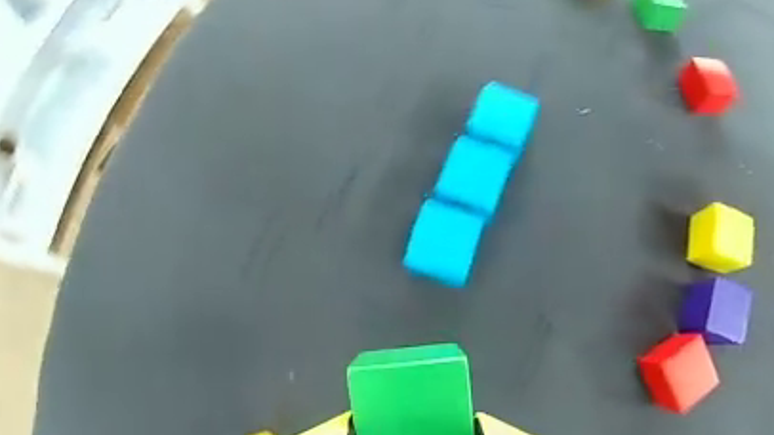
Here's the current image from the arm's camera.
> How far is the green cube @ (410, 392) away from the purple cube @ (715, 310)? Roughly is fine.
17 centimeters
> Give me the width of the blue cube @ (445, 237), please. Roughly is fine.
3 centimeters
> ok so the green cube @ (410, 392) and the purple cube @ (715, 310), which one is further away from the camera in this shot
the purple cube
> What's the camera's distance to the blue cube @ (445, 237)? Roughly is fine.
19 centimeters
